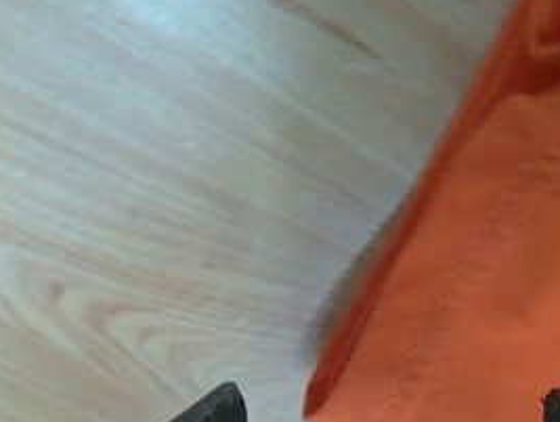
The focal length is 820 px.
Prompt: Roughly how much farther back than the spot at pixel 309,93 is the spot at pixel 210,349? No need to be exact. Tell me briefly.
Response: Approximately 3 centimetres.

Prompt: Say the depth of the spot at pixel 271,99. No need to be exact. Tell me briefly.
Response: Close to 15 centimetres.

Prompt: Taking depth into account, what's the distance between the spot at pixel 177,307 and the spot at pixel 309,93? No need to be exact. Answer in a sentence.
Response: It comes to 6 centimetres.

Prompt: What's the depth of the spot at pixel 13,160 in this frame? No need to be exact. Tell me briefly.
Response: Somewhere near 17 centimetres.

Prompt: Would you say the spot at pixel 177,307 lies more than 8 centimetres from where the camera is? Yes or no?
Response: yes

